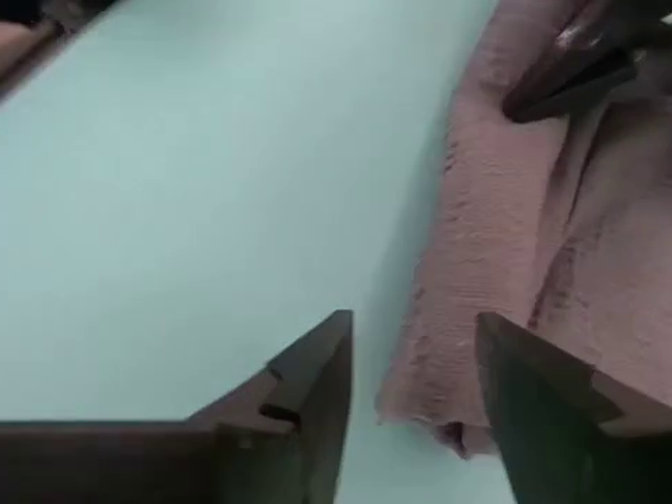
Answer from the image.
Depth comparison of the surface at column 286, row 392 and the surface at column 378, row 317: the farther is the surface at column 378, row 317.
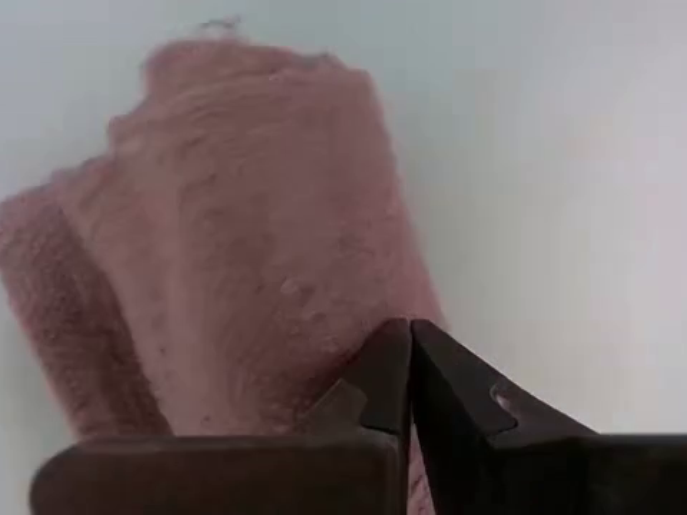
Depth comparison of the surface at column 78, row 77 and the surface at column 679, row 200: the farther is the surface at column 679, row 200.
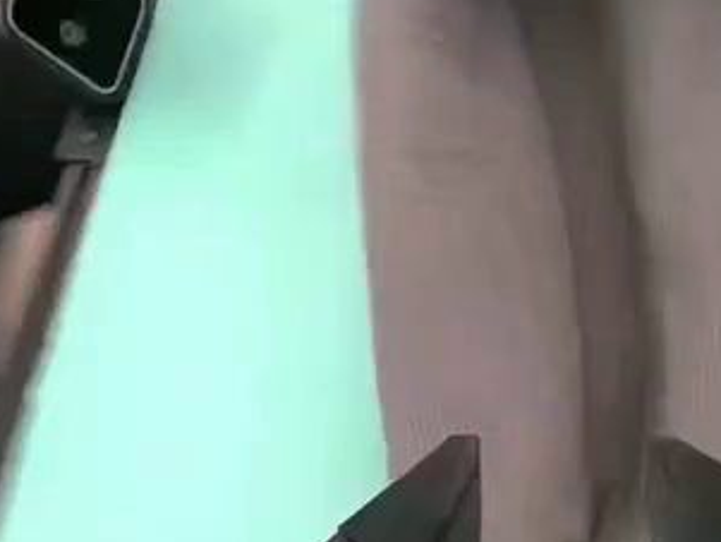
Depth comparison of the surface at column 142, row 495 and the surface at column 647, row 310: the farther is the surface at column 142, row 495.
